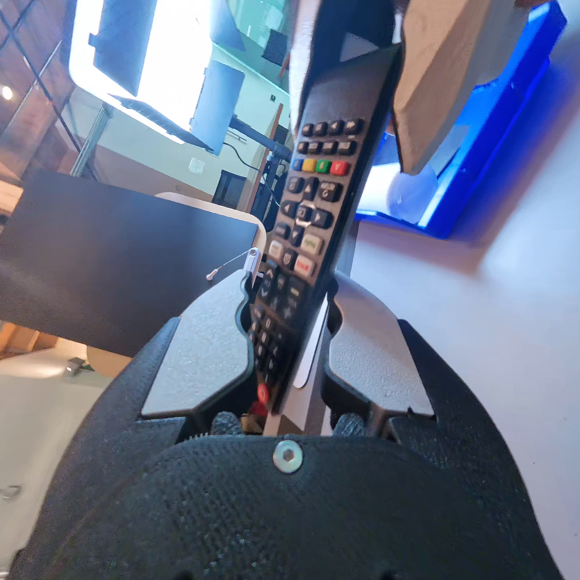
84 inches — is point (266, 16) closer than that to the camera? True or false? False.
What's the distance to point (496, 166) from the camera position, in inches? I'd say 10.1 inches.
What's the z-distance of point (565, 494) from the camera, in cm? 15.2 centimetres or so.
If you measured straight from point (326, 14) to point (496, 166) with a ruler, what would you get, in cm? 25.3 centimetres
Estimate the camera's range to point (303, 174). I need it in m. Point (303, 174) sits about 0.113 metres away.
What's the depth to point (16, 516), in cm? 316.2 centimetres or so.
